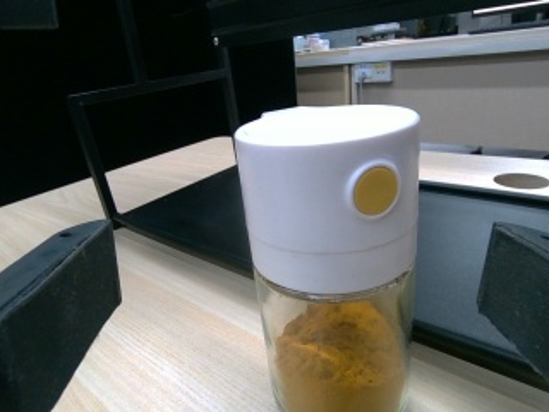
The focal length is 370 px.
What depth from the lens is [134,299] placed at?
275 mm

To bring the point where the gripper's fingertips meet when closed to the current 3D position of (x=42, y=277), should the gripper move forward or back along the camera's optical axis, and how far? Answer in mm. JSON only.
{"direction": "back", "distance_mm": 49}

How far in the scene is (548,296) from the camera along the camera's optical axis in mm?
75

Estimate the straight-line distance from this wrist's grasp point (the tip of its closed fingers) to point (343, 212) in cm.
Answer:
1.7

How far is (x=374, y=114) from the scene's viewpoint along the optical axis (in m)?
0.133

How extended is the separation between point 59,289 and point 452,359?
0.199 meters

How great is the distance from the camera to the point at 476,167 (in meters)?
0.461

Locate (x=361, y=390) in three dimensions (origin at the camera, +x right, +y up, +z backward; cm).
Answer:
(3.3, -7.1, -14.5)

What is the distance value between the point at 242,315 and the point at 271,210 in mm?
144

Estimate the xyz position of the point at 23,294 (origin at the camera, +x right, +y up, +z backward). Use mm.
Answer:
(-41, -14, -59)

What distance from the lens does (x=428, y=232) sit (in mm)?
316

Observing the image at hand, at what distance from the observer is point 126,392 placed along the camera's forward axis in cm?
19.9

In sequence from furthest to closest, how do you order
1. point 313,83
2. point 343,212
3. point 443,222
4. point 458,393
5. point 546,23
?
point 313,83
point 546,23
point 443,222
point 458,393
point 343,212

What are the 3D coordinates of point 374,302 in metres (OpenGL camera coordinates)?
(0.035, -0.033, -0.130)

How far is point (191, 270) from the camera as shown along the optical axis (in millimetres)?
305

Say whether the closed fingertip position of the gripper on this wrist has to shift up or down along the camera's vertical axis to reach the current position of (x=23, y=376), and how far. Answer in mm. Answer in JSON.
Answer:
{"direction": "down", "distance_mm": 21}

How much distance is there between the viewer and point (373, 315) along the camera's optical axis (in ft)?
0.434

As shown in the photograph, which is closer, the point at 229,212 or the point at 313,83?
the point at 229,212

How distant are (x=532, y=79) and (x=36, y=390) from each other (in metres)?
1.702

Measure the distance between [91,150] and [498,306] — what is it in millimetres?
389

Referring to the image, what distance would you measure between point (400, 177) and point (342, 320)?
53mm

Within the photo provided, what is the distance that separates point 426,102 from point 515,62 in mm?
341

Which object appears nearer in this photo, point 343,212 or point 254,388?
point 343,212

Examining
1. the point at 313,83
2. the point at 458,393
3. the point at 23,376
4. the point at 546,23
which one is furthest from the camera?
the point at 313,83

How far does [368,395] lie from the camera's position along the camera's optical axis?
147 mm

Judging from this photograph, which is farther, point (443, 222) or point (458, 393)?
point (443, 222)

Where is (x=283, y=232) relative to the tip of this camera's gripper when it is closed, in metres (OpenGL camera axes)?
(-0.002, -0.002, -0.010)
